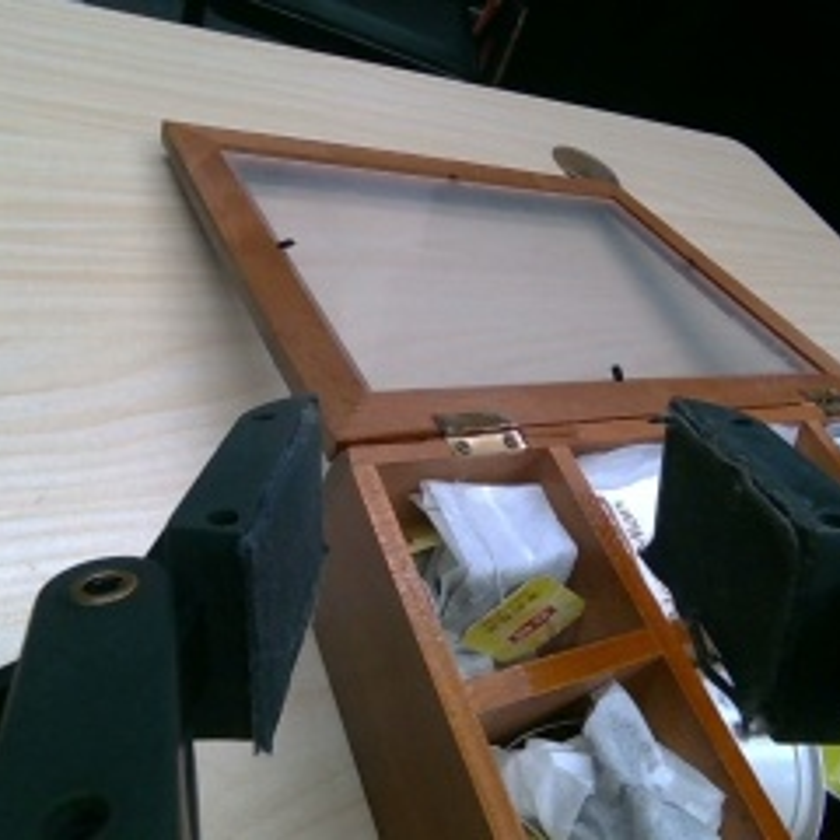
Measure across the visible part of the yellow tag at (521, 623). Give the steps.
Real size ≈ 2.8 cm
Edges: (481, 654), (568, 588)
Size in the image = √((568 - 481)² + (654 - 588)²) = 109 px
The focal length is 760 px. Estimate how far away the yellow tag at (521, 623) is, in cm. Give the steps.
Distance from the camera = focal length × real size / size in the image = 760 × 2.8 / 109 = 19.5 cm
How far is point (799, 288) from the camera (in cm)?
50.0
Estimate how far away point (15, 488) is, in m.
0.199
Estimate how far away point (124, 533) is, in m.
0.204
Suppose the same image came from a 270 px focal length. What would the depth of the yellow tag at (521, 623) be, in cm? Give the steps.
Distance from the camera = focal length × real size / size in the image = 270 × 2.8 / 109 = 6.9 cm
